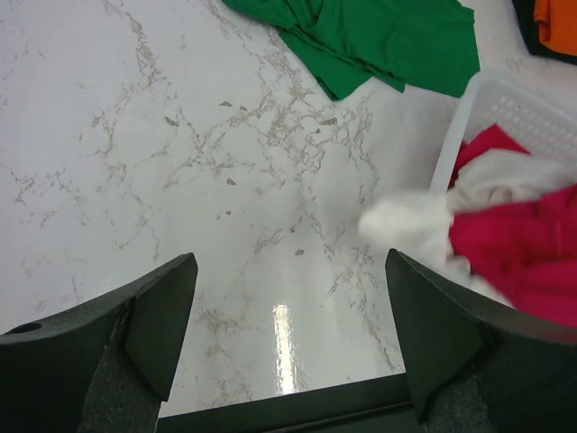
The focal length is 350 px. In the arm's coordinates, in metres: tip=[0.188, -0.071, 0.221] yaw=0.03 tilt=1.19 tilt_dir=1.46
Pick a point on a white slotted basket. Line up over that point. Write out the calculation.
White slotted basket: at (542, 126)
Going straight down, the gripper lands at: (220, 297)
Gap right in the picture ≈ 0.347 m
Gap up in the picture ≈ 0.193 m
Picture right, in the arm's axes = (cos(yaw), sin(yaw)) = (cos(0.03), sin(0.03)) = (1.000, 0.030)
Picture up, in the arm's axes = (-sin(yaw), cos(yaw)) = (-0.030, 1.000)
Move = gap right × picture right + gap up × picture up = 0.347 × (1.000, 0.030) + 0.193 × (-0.030, 1.000) = (0.341, 0.203) m
Goal = tip + move = (0.188, -0.071) + (0.341, 0.203) = (0.529, 0.132) m
Length of the move = √(0.341² + 0.203²) = 0.397 m
Already lined up (within 0.02 m)? 0.397 ≥ 0.02, so no
